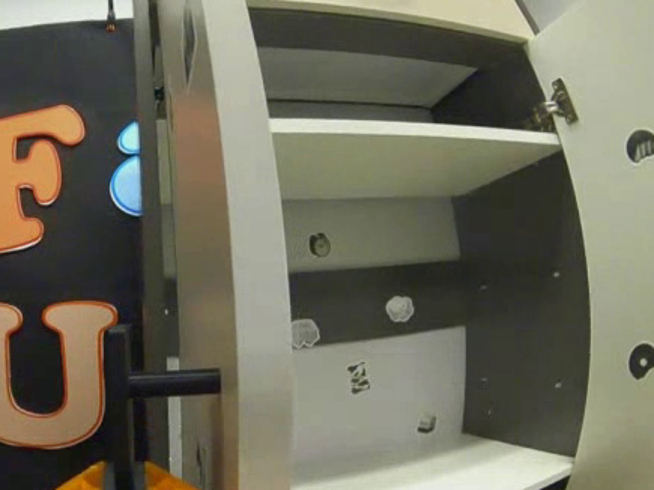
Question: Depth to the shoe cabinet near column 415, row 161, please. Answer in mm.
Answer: Maybe 585 mm.

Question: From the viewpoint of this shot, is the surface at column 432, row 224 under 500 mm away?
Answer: no

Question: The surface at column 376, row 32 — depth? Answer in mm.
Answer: Estimated at 553 mm.

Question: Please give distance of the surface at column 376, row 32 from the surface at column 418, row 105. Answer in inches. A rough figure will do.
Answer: Around 12 in, point to point.

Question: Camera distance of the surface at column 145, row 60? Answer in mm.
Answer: The surface at column 145, row 60 sits about 379 mm away.

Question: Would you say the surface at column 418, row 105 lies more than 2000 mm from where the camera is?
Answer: no

